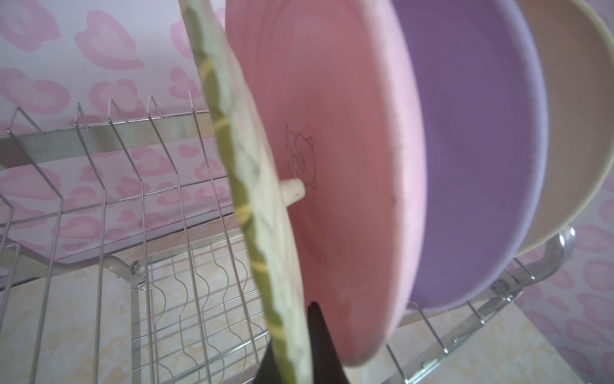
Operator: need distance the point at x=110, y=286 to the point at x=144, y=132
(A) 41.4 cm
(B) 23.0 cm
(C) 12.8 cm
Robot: (A)
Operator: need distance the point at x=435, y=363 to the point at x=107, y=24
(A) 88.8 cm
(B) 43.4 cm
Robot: (B)
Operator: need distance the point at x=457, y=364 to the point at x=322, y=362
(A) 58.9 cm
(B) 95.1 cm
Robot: (A)
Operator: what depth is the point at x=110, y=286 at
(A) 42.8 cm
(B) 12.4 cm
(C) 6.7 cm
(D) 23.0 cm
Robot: (A)
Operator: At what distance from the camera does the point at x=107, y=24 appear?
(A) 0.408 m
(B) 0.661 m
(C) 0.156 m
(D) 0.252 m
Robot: (D)
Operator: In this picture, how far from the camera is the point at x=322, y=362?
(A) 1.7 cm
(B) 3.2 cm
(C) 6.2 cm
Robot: (C)
